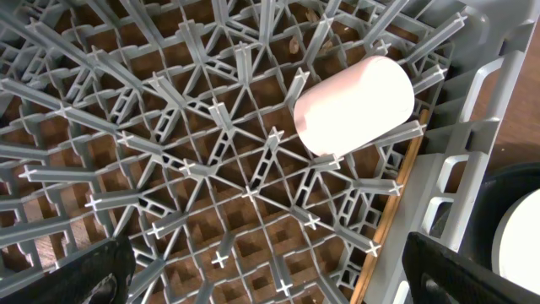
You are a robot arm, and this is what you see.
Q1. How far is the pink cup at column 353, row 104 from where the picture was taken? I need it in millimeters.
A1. Looks like 209 millimeters.

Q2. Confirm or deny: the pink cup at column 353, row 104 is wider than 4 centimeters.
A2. Yes

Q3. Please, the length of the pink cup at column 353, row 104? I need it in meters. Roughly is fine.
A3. I'd put the pink cup at column 353, row 104 at 0.10 meters.

